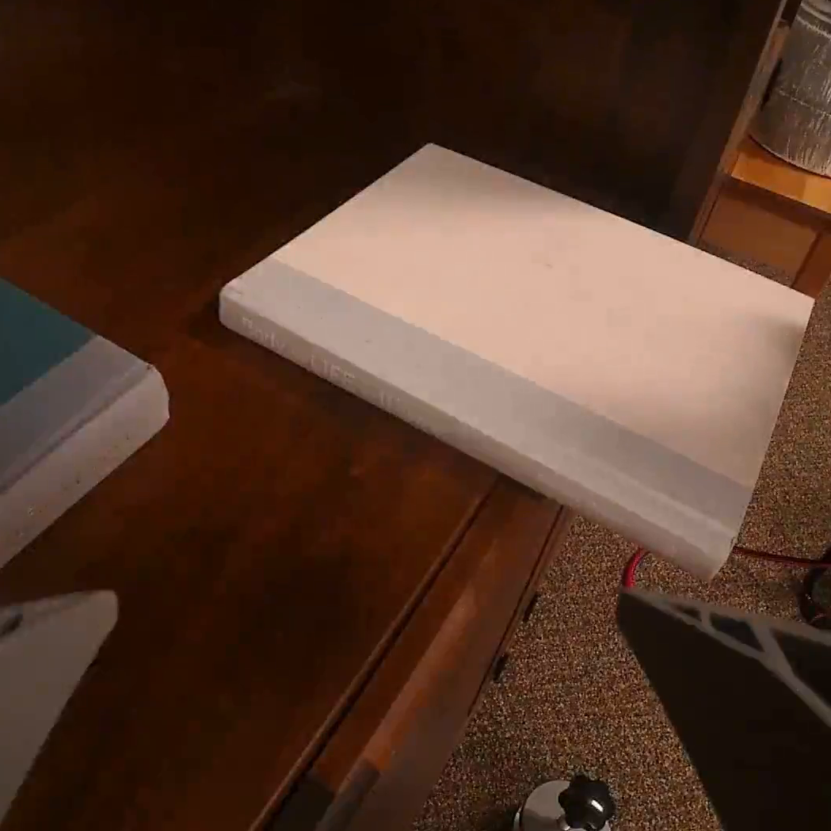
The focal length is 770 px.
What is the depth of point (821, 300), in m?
1.766
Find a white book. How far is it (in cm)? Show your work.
Location: (580, 349)
Edge pixels: (310, 229), (767, 441)
Size in pixels = sqrt((767 - 310)^2 + (441 - 229)^2) = 504 px
True size ≈ 23.5 cm
Depth = focal length * true size / size in pixels = 770 * 23.5 / 504 = 35.9 cm
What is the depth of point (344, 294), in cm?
35.6
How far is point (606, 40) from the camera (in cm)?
42.2
